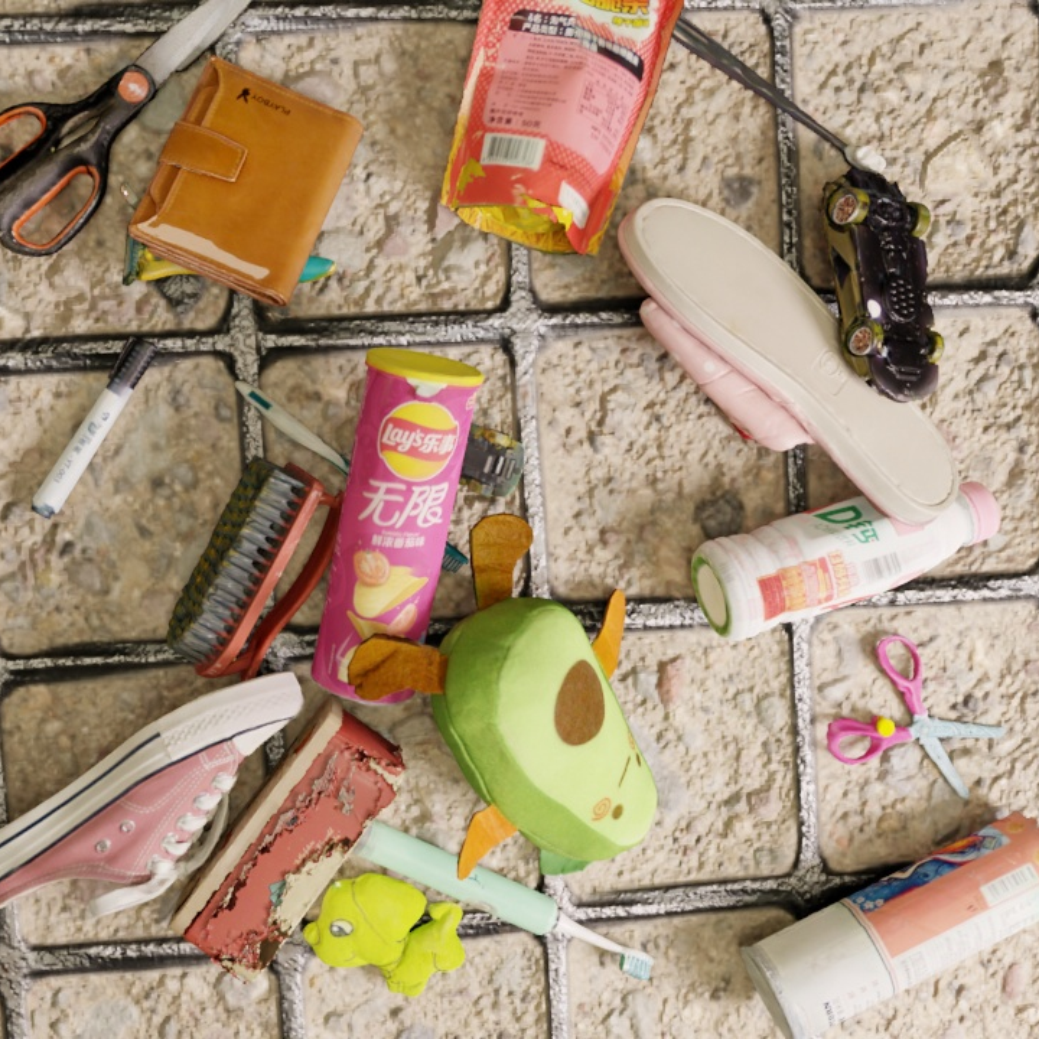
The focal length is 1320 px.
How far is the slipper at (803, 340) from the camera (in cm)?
83.6
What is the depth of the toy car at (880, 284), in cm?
83.9
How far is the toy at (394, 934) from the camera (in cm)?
87.9
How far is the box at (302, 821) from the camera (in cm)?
83.7
